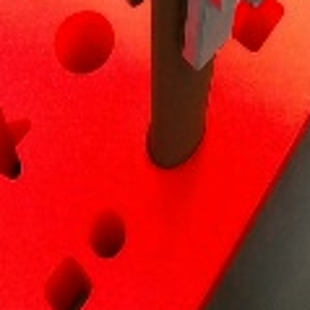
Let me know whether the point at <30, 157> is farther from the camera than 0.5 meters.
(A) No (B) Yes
A
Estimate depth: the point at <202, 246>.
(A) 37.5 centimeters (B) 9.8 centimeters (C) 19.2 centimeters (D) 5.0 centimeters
C
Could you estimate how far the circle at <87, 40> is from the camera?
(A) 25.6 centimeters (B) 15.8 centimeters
A
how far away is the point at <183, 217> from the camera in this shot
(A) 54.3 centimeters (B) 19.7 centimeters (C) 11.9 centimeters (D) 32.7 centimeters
B
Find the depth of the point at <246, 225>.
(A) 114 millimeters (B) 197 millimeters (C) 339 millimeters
B
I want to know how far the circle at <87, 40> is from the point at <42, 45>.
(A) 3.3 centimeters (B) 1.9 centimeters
A
